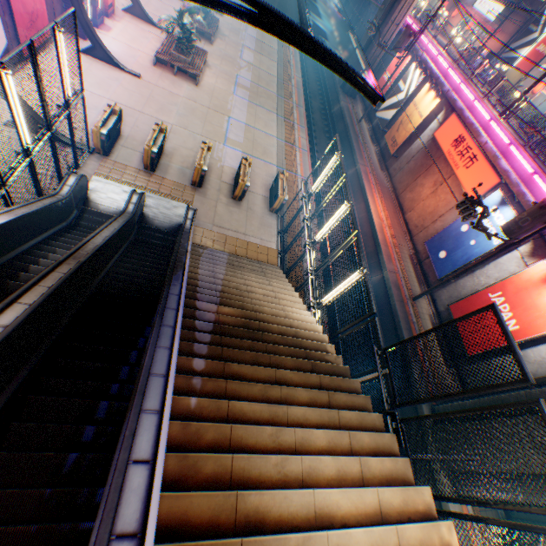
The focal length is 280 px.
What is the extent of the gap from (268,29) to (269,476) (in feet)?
35.6

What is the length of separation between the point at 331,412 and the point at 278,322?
2.95m

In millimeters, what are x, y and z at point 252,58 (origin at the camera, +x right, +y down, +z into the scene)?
(-1771, -18031, 23327)

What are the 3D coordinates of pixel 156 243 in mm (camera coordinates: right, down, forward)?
(-4471, -1133, 10644)

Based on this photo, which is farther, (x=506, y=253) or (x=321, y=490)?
(x=506, y=253)

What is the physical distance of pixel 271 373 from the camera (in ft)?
17.6

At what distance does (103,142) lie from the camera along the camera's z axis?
1109 centimetres

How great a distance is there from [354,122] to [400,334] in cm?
2053

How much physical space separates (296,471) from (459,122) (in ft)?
68.3

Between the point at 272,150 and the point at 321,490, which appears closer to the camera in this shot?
the point at 321,490

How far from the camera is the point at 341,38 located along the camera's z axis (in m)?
35.6

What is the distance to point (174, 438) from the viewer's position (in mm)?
3616

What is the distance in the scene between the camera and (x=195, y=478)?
10.9 ft

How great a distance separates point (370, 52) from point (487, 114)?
1501 cm

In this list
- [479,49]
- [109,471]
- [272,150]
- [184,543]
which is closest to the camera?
[184,543]

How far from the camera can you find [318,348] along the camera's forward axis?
7.04 metres

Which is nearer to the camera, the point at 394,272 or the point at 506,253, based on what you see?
the point at 506,253

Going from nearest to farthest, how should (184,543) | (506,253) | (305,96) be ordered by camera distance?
(184,543)
(506,253)
(305,96)

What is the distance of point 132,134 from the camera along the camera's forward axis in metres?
13.1

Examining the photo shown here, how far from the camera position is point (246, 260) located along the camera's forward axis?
37.2 ft

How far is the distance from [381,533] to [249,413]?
85.8 inches

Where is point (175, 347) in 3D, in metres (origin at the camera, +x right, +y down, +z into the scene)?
(-1.44, 1.10, 4.11)

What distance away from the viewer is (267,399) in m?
4.85
